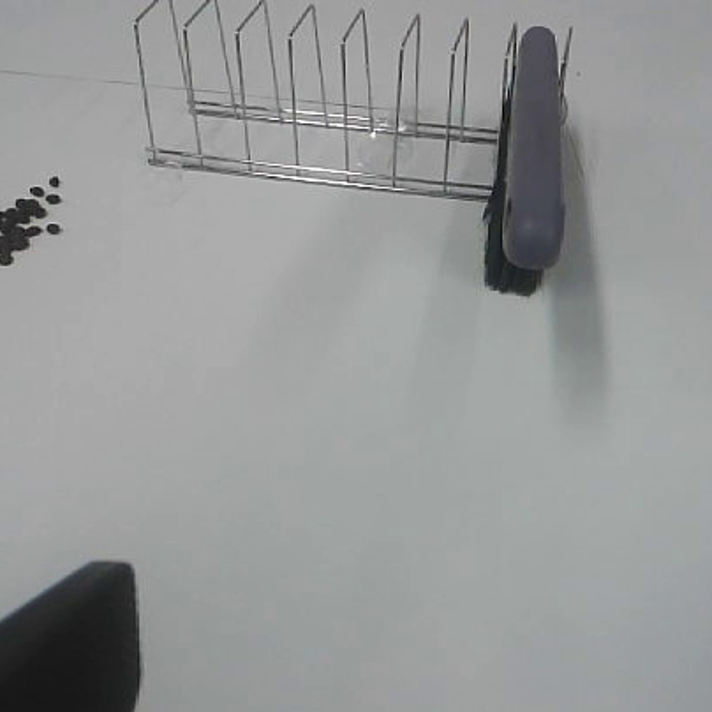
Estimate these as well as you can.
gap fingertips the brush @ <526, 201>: 30.7 centimeters
